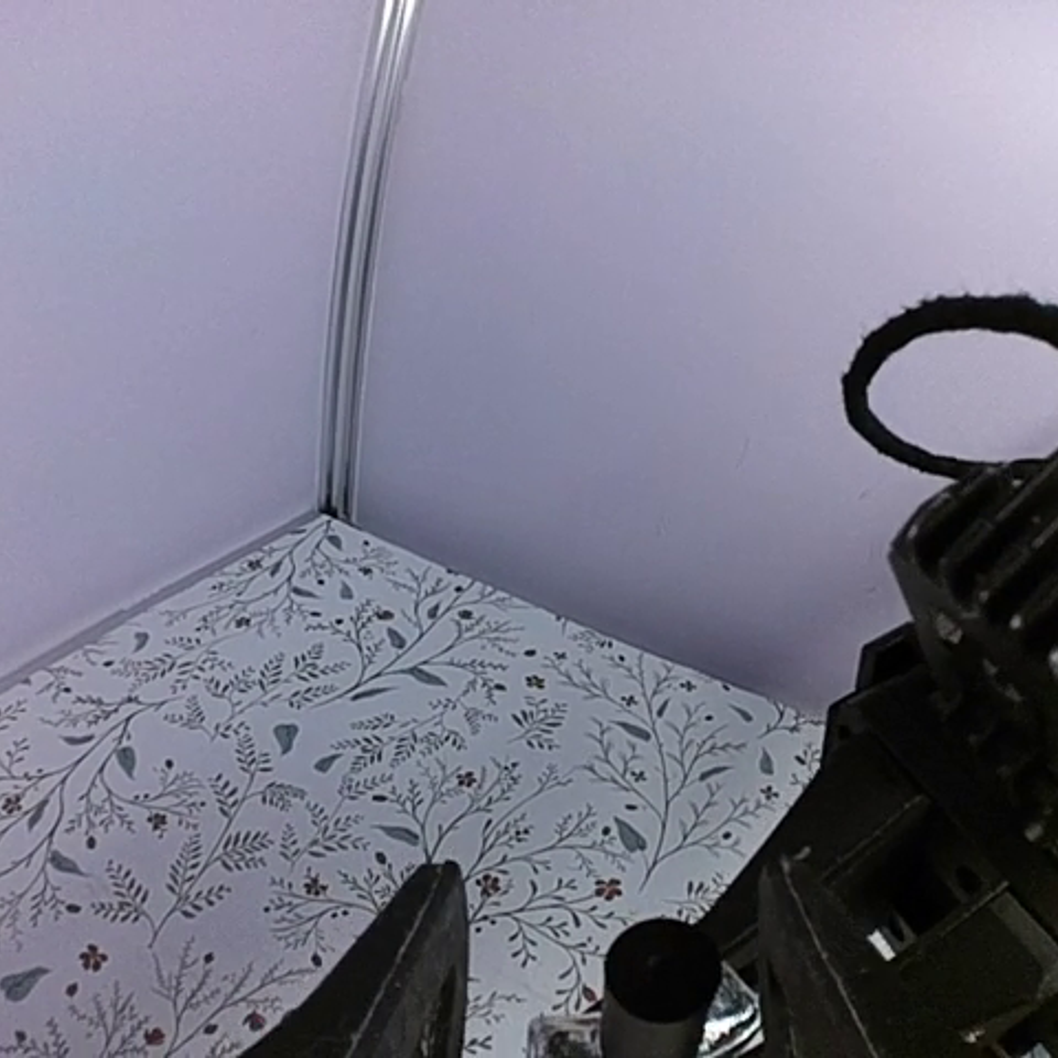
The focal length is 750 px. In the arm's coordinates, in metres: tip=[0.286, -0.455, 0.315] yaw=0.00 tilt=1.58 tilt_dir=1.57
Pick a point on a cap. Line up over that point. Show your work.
Cap: at (662, 977)
Going straight down, the gripper lands: below the picture
Gap right in the picture: about 0.006 m
Gap up in the picture: about -0.013 m (as if seen from straight overhead; perspective puts the point's pixel above the landing spot)
Picture right, in the arm's axes = (cos(yaw), sin(yaw)) = (cos(0.00), sin(0.00)) = (1.000, 0.000)
Picture up, in the arm's axes = (-sin(yaw), cos(yaw)) = (0.000, 1.000)
Move = gap right * picture right + gap up * picture up = 0.006 * (1.000, 0.000) + (-0.013) * (0.000, 1.000) = (0.006, -0.013) m
Goal = tip + move = (0.286, -0.455) + (0.006, -0.013) = (0.292, -0.468) m
Length of the move = sqrt(0.006^2 + (-0.013)^2) = 0.014 m
Lined up before the move (within 0.02 m)? 0.014 < 0.02, so yes
